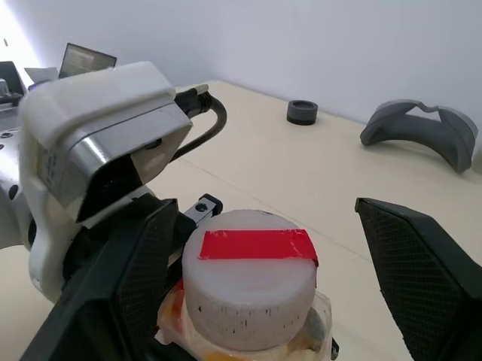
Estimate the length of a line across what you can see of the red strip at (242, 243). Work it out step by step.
Physical size ≈ 3.7 cm
Edge pixels: (203, 241), (314, 248)
Apparent size = sqrt((314 - 203)^2 + (248 - 241)^2) = 111 px
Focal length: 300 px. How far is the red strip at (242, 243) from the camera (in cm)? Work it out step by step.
Distance from the camera = focal length * physical size / apparent size = 300 * 3.7 / 111 = 10.0 cm
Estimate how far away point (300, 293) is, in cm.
8.7
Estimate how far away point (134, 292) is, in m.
0.064
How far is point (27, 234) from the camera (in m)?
0.141
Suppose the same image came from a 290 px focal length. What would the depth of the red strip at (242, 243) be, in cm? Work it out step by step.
Distance from the camera = focal length * physical size / apparent size = 290 * 3.7 / 111 = 9.7 cm
